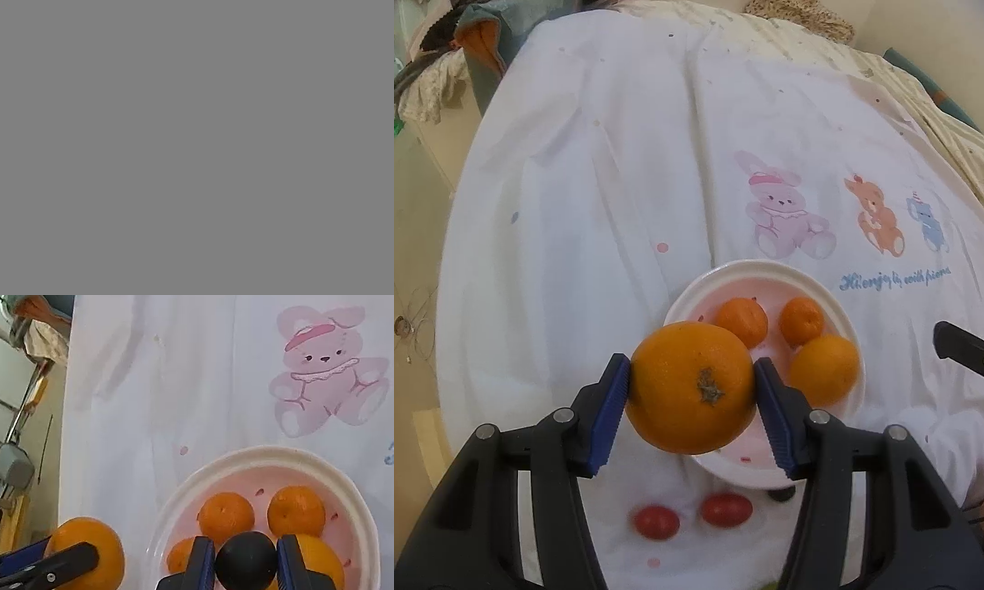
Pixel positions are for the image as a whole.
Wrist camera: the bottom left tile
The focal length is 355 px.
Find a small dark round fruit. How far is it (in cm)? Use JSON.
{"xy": [247, 565], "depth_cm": 11.7}
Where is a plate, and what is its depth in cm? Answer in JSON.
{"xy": [366, 535], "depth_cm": 21.6}
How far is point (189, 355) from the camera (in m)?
0.406
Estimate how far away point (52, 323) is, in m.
0.480
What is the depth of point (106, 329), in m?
0.454
